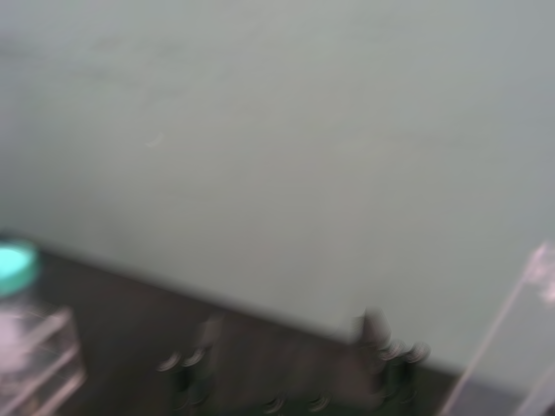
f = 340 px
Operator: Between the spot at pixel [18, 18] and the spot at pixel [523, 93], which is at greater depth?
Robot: The spot at pixel [18, 18].
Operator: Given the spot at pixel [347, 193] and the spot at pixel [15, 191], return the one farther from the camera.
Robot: The spot at pixel [15, 191].
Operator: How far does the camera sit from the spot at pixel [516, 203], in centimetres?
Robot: 49.0 cm.
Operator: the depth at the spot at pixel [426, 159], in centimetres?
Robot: 49.8 cm.
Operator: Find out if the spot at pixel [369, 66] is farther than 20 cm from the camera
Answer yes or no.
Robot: Yes.
